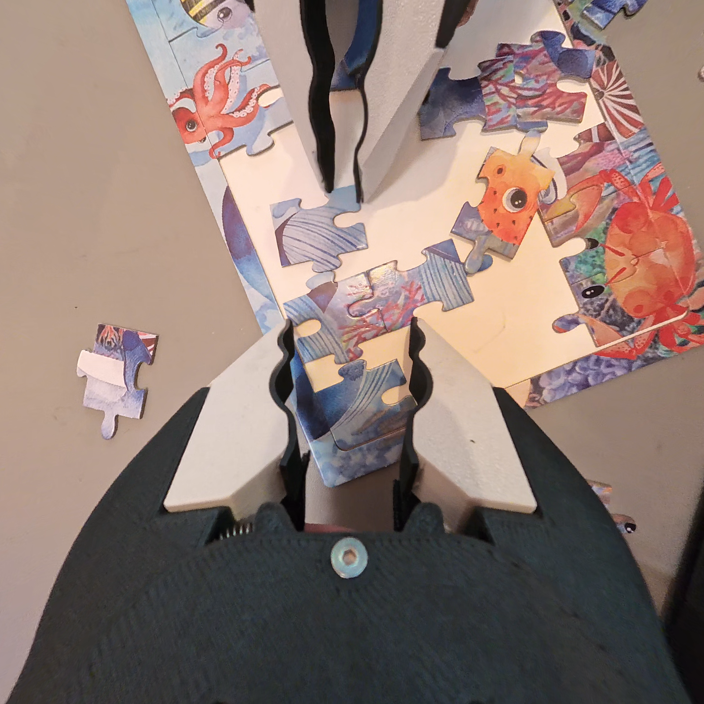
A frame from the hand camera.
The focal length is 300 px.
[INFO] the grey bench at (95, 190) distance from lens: 16.3 cm.
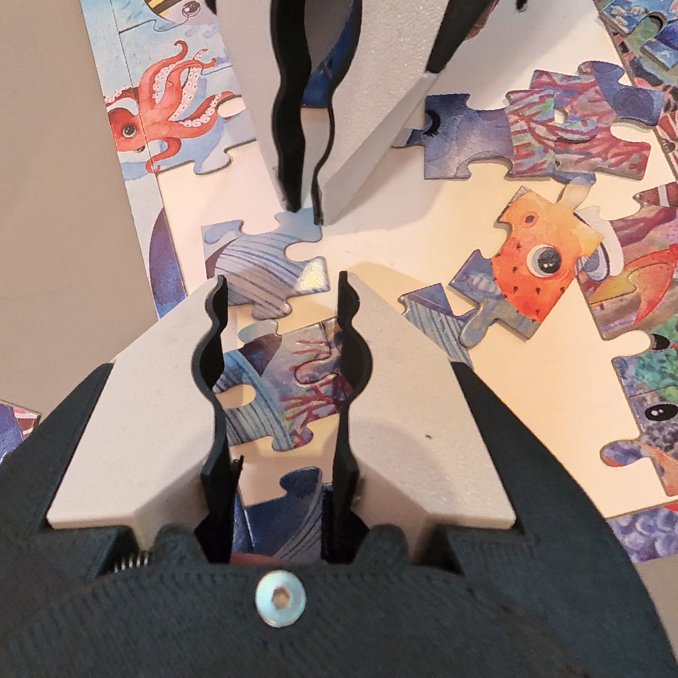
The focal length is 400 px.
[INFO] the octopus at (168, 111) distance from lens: 15.5 cm.
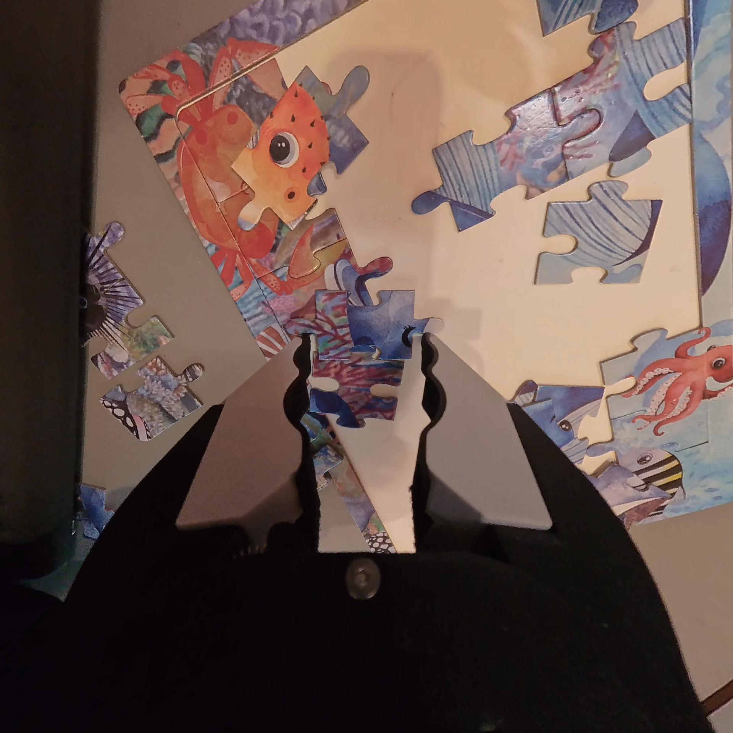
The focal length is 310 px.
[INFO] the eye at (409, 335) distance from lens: 15.4 cm.
